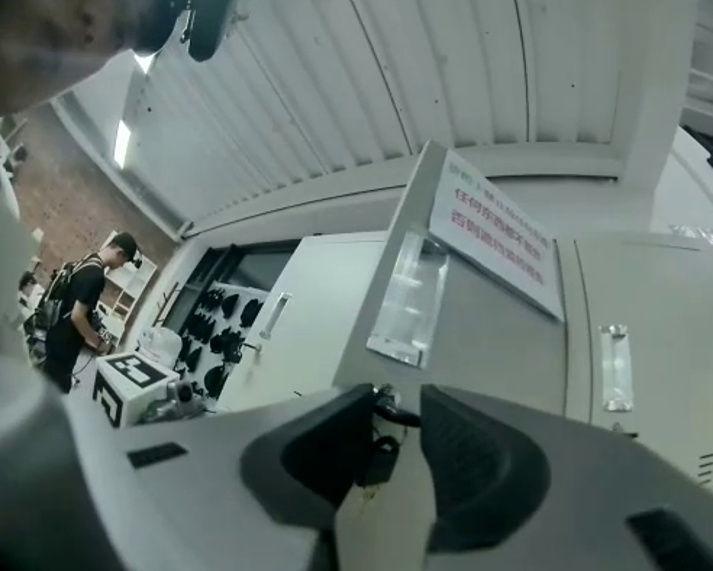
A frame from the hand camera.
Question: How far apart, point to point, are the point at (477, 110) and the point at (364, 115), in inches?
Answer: 26.6 in

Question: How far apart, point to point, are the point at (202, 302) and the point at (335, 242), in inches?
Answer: 110.2 in

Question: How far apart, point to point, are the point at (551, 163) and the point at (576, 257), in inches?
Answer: 40.2 in

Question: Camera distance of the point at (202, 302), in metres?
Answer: 2.548 m

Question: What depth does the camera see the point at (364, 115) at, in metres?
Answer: 1.147 m

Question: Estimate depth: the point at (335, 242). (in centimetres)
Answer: 51.4 cm

